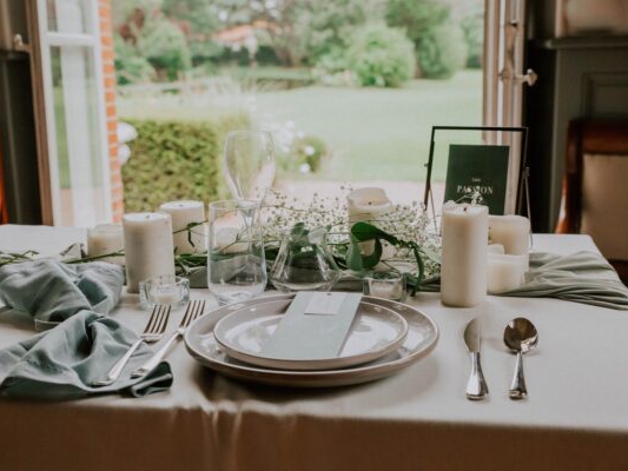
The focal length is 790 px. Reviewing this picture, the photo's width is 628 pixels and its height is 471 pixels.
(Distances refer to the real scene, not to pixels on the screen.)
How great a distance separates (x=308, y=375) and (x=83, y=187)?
3090 millimetres

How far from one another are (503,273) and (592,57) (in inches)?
75.5

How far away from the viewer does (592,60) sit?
9.66ft

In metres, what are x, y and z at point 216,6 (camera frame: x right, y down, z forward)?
(-1.39, -3.25, 11.19)

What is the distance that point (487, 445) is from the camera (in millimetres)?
846

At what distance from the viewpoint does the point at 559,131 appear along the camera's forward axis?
302 centimetres

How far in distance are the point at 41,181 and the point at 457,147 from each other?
7.64ft

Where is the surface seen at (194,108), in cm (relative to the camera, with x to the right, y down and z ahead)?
(-93, -99, 615)

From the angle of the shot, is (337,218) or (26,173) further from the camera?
(26,173)

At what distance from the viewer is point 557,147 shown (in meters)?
3.03

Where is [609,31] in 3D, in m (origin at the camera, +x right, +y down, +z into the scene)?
(1.07, -0.74, 2.86)

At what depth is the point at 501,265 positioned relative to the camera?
4.32 ft

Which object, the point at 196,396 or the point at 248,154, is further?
the point at 248,154

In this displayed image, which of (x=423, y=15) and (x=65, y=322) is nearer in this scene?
(x=65, y=322)

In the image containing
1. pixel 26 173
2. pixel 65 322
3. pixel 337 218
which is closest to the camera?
pixel 65 322

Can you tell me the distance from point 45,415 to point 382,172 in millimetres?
8352

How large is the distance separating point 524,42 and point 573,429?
8.02 feet

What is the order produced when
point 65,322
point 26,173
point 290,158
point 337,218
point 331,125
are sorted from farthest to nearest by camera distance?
point 331,125, point 290,158, point 26,173, point 337,218, point 65,322

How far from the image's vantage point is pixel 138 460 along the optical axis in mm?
890

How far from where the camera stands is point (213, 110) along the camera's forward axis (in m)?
6.06

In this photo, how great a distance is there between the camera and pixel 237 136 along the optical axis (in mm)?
1512

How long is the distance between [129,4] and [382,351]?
10754 mm

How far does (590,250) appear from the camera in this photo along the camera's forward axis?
5.36 feet
